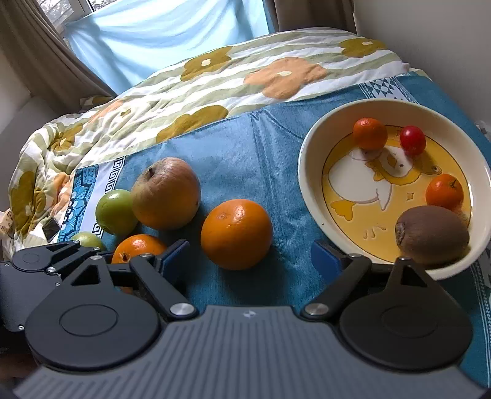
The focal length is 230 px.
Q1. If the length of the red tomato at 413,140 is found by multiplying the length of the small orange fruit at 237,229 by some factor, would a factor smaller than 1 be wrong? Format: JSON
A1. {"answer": "no"}

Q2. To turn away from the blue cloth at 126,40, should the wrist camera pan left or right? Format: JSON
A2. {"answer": "right"}

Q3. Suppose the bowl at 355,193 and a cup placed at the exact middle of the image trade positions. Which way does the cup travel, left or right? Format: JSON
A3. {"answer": "right"}

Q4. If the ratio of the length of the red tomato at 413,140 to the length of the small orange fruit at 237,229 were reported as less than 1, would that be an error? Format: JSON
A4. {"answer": "no"}

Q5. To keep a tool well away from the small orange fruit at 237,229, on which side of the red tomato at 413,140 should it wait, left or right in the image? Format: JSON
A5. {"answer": "right"}

